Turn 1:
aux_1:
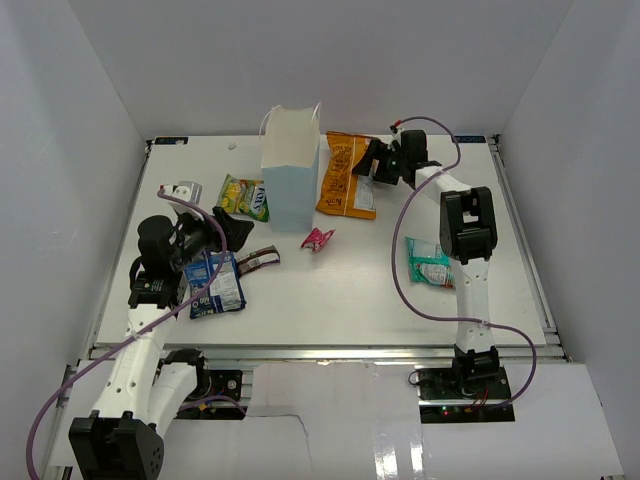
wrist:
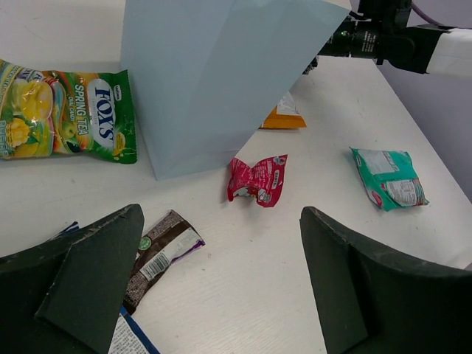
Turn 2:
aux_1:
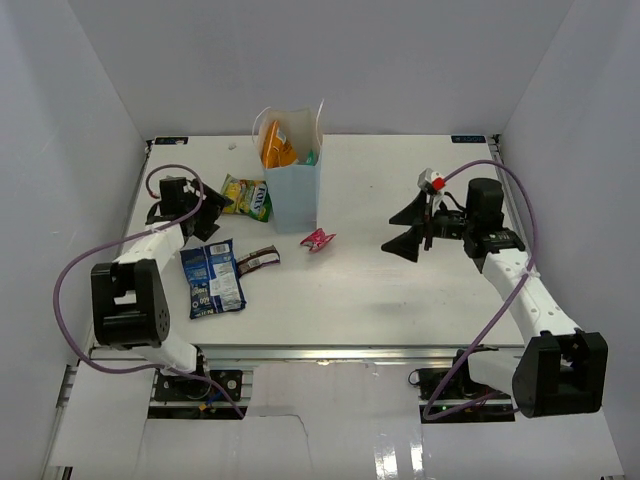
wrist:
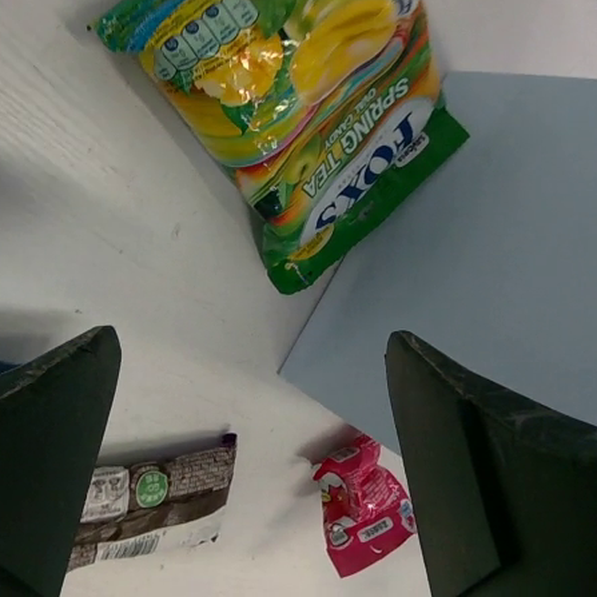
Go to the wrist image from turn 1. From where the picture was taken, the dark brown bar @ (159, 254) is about 12.8 inches away.
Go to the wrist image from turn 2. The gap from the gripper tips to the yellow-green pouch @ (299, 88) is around 3.8 inches.
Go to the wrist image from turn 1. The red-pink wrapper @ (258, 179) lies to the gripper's right.
